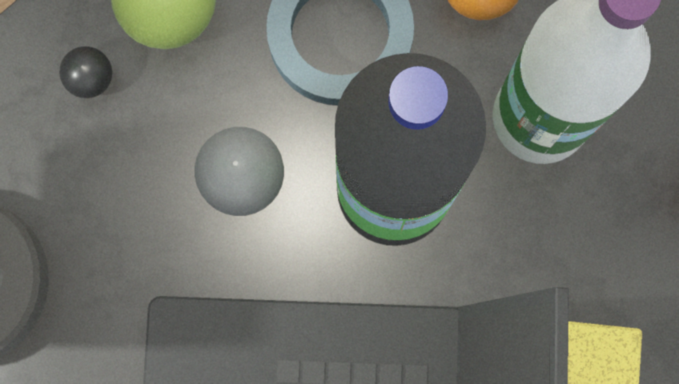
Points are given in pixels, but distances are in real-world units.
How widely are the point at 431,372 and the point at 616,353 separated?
0.441 ft

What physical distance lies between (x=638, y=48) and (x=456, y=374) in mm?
297

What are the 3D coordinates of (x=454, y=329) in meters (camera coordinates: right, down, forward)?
(0.086, 0.102, 0.902)

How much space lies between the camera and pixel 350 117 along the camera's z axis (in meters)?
0.69

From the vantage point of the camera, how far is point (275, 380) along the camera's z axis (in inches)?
35.30

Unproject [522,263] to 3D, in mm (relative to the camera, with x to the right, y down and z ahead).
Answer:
(139, 55, 922)

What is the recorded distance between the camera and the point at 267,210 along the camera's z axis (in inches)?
36.56

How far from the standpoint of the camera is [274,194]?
0.89 meters

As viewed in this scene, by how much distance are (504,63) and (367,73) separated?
27.6cm

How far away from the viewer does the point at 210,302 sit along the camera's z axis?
90.6 centimetres

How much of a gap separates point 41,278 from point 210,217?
0.440 feet

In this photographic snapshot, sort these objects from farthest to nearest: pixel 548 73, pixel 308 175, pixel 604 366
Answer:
pixel 308 175, pixel 604 366, pixel 548 73

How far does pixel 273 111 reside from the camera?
94.1 centimetres

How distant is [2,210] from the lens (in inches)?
35.29

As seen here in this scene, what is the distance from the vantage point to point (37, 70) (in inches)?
37.25

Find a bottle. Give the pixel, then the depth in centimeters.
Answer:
[572,76], 72.8 centimeters

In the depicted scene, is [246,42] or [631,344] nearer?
[631,344]

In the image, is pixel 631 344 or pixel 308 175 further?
pixel 308 175
